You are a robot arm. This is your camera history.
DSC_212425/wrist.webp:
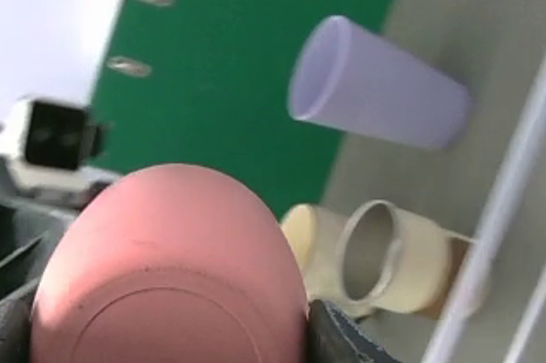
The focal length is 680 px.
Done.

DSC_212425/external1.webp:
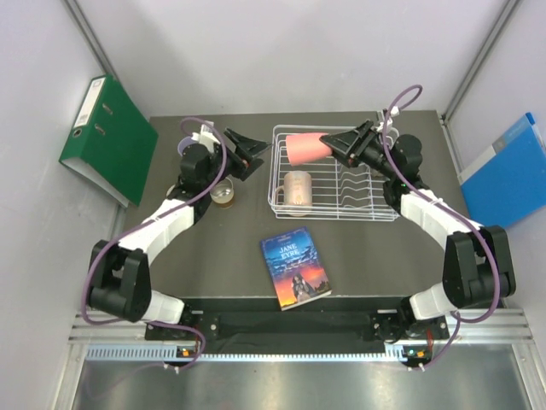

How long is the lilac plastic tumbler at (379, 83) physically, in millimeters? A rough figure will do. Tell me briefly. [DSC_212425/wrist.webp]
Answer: 146 mm.
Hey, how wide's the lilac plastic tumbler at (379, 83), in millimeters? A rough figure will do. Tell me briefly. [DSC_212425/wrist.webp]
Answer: Around 74 mm, I'd say.
